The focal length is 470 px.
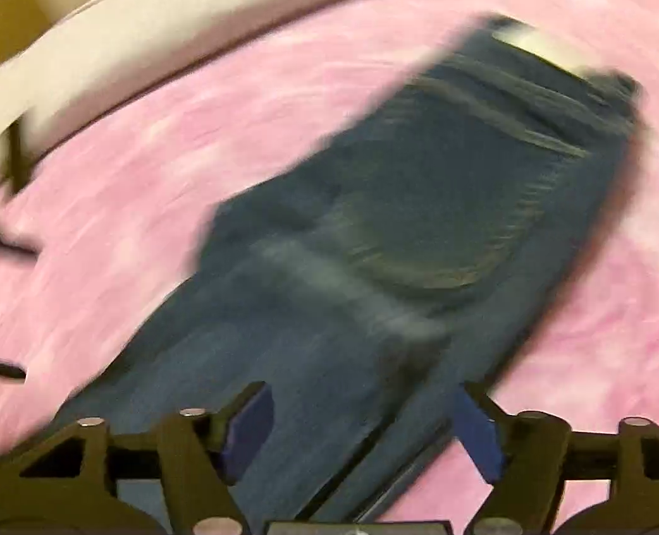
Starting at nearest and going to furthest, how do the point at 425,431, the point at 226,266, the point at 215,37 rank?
1. the point at 425,431
2. the point at 226,266
3. the point at 215,37

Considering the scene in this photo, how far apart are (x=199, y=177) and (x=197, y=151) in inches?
2.26

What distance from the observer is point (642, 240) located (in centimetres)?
29.5

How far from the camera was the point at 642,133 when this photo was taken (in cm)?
35.2

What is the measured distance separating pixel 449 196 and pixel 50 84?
0.791 meters

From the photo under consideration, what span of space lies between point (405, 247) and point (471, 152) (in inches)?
3.65

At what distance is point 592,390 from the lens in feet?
0.815

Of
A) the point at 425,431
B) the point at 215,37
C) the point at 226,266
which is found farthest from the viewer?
the point at 215,37

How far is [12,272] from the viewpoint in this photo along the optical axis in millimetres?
565

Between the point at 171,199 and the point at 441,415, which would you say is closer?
the point at 441,415

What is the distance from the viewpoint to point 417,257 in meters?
0.316

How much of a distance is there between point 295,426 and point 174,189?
348 mm

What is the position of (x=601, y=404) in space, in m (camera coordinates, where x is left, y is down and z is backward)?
(-0.164, 0.082, -0.241)

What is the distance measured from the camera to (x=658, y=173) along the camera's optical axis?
324 mm

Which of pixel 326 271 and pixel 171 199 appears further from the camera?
pixel 171 199

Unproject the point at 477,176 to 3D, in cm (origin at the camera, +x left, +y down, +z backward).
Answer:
(-10.7, -6.7, -32.8)

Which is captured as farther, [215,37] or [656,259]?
[215,37]

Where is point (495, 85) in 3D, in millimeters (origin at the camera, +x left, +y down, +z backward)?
(-135, -151, -350)

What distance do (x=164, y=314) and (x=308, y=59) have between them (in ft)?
1.349

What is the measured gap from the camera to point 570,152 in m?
0.312

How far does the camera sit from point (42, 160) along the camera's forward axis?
2.481 ft

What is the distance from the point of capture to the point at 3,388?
1.388ft

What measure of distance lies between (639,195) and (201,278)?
0.372 meters
